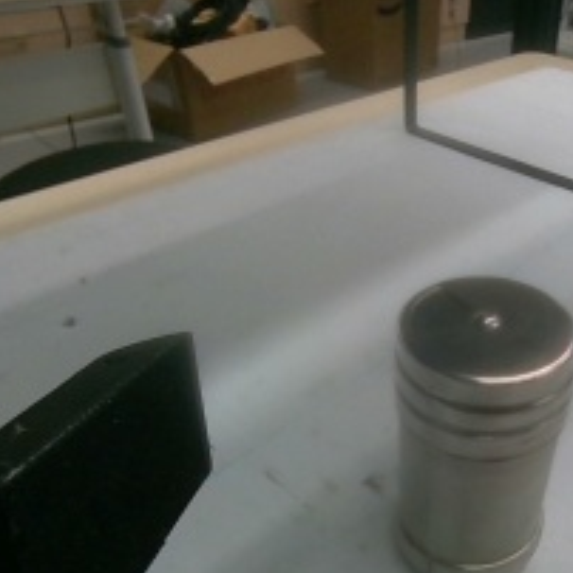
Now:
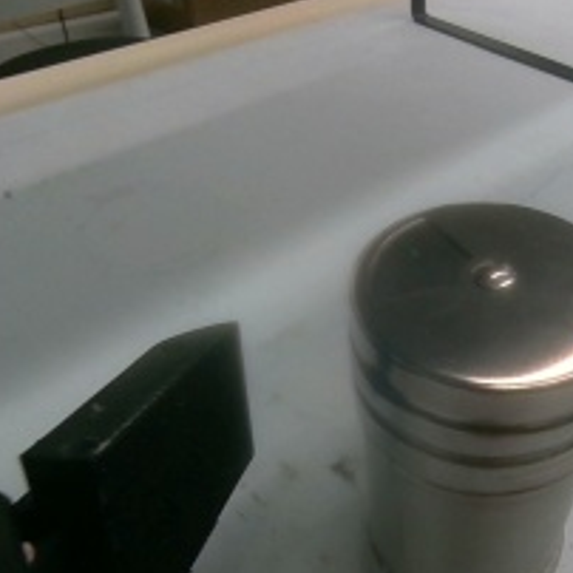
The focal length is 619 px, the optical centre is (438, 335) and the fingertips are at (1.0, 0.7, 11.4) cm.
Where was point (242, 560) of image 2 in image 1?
[298, 550]
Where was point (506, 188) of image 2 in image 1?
[492, 267]
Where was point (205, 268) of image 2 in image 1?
[251, 335]
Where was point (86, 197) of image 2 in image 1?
[147, 281]
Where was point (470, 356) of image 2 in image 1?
[474, 365]
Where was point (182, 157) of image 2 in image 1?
[223, 248]
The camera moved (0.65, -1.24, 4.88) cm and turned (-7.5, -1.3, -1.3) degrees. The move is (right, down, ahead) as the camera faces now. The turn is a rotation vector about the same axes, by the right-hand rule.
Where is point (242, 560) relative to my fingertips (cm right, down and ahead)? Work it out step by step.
Match in image 1: (298, 550)
Lens distortion: small
With the camera's turn undone = (298, 550) rotated by (7.5, 1.3, 1.3) degrees = (314, 459)
Parallax in y = 459 − 560 = -101 px
Pixels from centre = 459 − 335 = 124 px
Depth = (focal length × move down − pixels from centre × move ahead) ÷ parallax = (619 × (-1.24) − 124 × 4.88) ÷ (-101) = (-767.56 − 605.12) ÷ (-101) = -1372.68 ÷ (-101) = 13.6 cm
Right of the camera = (x − centre x) × depth ÷ focal length = (242 − 438) × 13.6 ÷ 619 = -4.3 cm
Down from the camera = (y − centre y) × depth ÷ focal length = (560 − 335) × 13.6 ÷ 619 = 4.9 cm
From the fingertips = (right, down, depth) − fingertips = (-4.3, 4.9, 13.6) − (1.0, 0.7, 11.4) = (-5.3, 4.2, 2.2) cm
Between the fingers? no
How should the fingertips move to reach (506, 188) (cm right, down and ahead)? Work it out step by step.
Match in image 1: (492, 267)
Lens distortion: small
With the camera's turn undone = (492, 267) rotated by (7.5, 1.3, 1.3) degrees = (510, 185)
Parallax in x = 510 − 506 = 4 px, too small to triangulate
Depth by eye ≈ 24.9 cm
Right of the camera = (x − centre x) × depth ÷ focal length = (506 − 438) × 24.9 ÷ 619 = 2.7 cm
Down from the camera = (y − centre y) × depth ÷ focal length = (188 − 335) × 24.9 ÷ 619 = -5.9 cm
From the fingertips = (right, down, depth) − fingertips = (2.7, -5.9, 24.9) − (1.0, 0.7, 11.4) = (1.7, -6.6, 13.5) cm
Between the fingers? no
